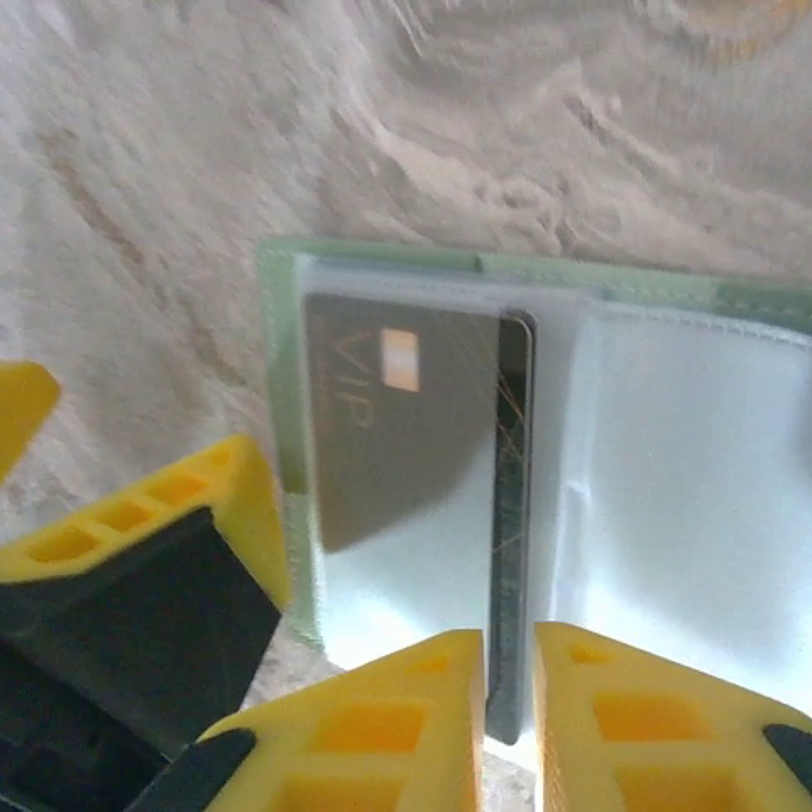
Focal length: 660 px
What's the left-right separation from the fingertips to the VIP card at pixel (389,432) in cm? Return JSON. Use signs: + is right. Answer: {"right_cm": -2.3}
Distance between end-effector fingertips and the black credit card at pixel (511,491) in cm? Return JSON. Answer: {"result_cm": 3.3}
Looking down the gripper's axis, how far ahead of the tips is the VIP card at pixel (389,432) in cm? Return JSON. Answer: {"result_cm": 4.8}
